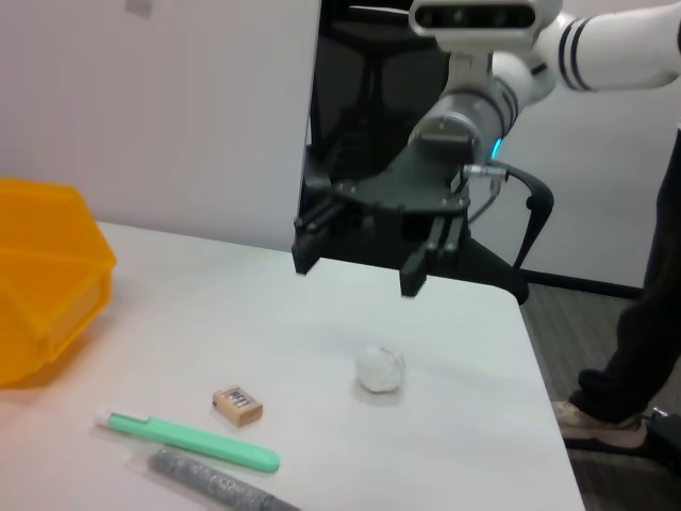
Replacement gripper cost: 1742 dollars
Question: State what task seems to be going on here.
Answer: A robot arm seems to be getting ready to pick up small items from a white table.

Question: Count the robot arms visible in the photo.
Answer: One arm.

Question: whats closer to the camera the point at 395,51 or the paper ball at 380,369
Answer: The nearer one is the paper ball at 380,369.

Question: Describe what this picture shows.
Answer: A robot arm with a dark gripper hangs over a white table holding a crumpled white ball, a small tan block, a green stick-like object, a grey speckled item and an orange-yellow bin, with a black chair and part of a person behind.

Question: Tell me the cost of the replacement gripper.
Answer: The replacement gripper costs 1742 dollars.

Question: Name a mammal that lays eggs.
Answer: The platypus is a mammal that lays eggs.

